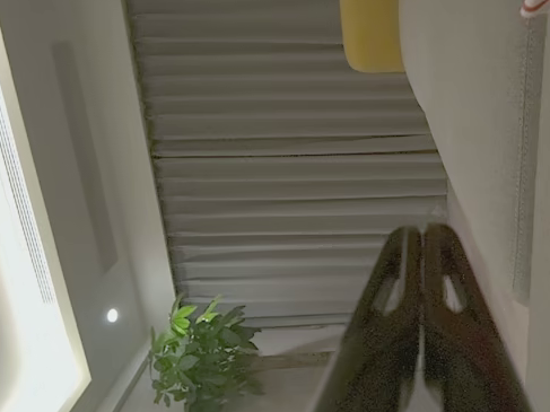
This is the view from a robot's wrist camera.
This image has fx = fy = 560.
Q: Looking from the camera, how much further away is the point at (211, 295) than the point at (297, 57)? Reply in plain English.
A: Something like 0.76 m.
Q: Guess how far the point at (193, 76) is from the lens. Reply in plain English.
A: 3.87 m from the camera.
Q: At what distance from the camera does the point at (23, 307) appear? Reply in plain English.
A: Estimated at 3.37 m.
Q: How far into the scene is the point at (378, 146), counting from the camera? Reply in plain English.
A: The point at (378, 146) sits about 3.79 m away.
